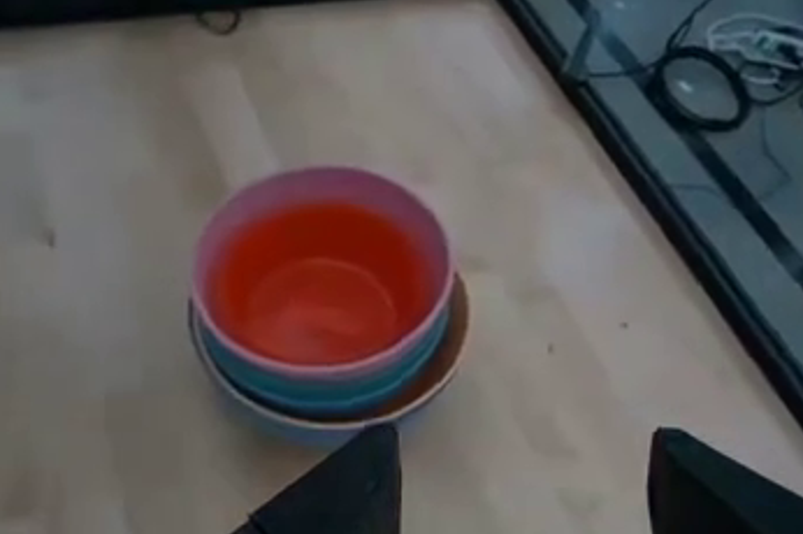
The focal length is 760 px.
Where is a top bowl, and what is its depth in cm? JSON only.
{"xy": [323, 282], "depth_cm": 49.6}
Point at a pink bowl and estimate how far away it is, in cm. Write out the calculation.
Location: (312, 186)
Opposite edges: (193, 273), (453, 273)
Size in pixels = 453 - 193 = 260 px
Real size: about 14.9 cm
Depth = focal length * real size / size in pixels = 760 * 14.9 / 260 = 43.6 cm
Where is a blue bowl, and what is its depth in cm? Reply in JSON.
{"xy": [312, 398], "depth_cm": 41.7}
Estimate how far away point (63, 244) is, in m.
0.54
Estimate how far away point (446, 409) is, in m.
0.52
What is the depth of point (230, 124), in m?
0.64
